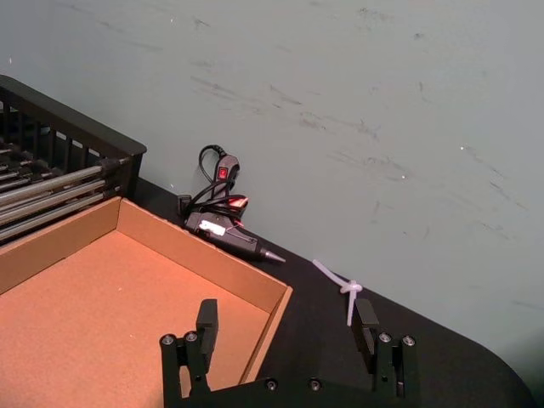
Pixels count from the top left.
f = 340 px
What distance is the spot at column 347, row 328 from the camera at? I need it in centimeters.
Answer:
Roughly 35.4 centimeters.
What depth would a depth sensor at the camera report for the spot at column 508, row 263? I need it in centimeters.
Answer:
Roughly 36.3 centimeters.
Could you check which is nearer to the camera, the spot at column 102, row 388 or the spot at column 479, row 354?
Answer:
The spot at column 102, row 388.
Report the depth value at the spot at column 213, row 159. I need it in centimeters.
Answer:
Roughly 42.9 centimeters.
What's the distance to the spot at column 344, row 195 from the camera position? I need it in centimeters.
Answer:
Roughly 39.3 centimeters.
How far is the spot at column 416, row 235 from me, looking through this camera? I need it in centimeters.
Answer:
Roughly 38.4 centimeters.
